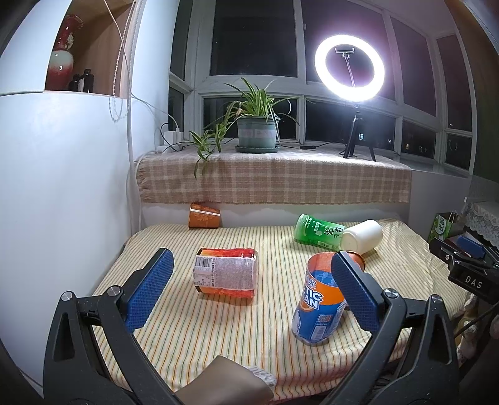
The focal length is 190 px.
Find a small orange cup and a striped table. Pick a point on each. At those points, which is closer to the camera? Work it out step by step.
Small orange cup: at (204, 216), depth: about 50.4 cm
Striped table: at (186, 336), depth: about 21.0 cm
Depths: 21.0 < 50.4
Answer: striped table
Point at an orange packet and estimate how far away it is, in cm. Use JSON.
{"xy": [225, 274], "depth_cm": 26.5}
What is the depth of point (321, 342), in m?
0.200
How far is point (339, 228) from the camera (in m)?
0.410
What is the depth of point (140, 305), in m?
0.066
